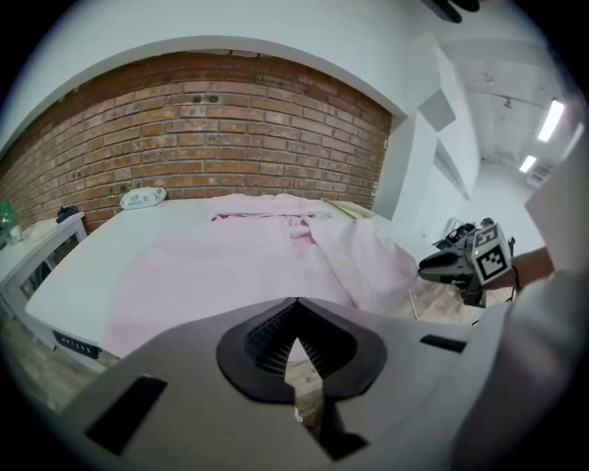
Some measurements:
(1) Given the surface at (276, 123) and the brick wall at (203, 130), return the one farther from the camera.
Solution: the surface at (276, 123)
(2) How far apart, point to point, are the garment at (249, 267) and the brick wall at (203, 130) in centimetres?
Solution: approx. 60.9 cm
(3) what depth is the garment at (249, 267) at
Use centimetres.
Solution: approx. 20.3 cm
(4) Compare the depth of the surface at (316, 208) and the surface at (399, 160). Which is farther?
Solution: the surface at (399, 160)
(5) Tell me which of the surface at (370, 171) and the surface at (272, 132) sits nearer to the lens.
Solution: the surface at (272, 132)
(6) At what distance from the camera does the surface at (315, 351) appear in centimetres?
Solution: approx. 8.1 cm
